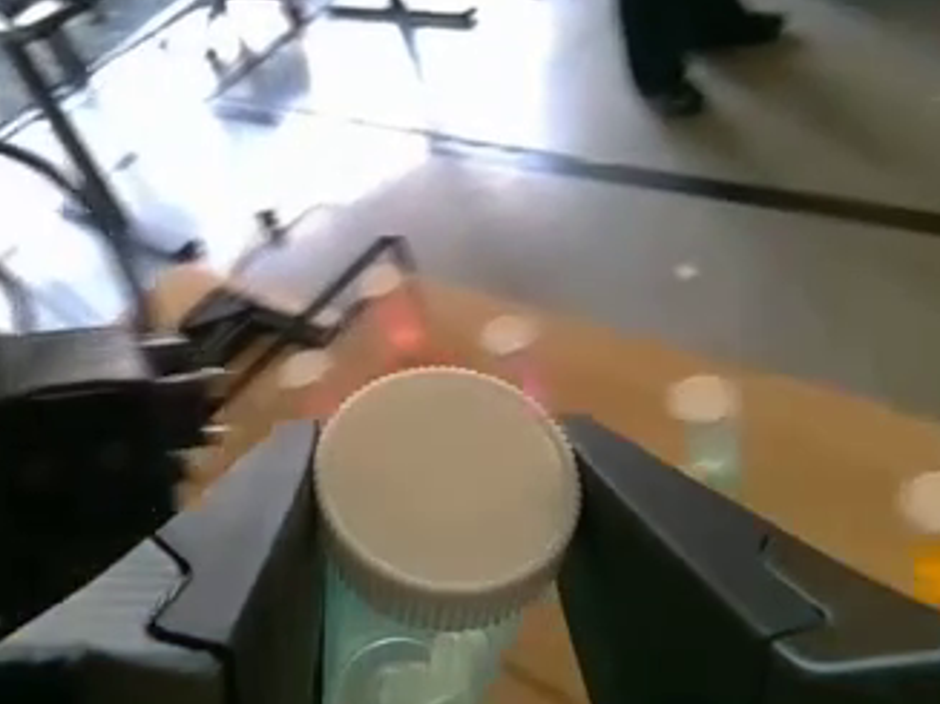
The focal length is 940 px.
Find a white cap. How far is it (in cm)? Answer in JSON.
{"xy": [444, 461], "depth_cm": 9.1}
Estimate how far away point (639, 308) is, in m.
1.956
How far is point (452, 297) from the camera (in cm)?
59.9
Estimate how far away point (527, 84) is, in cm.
282.3
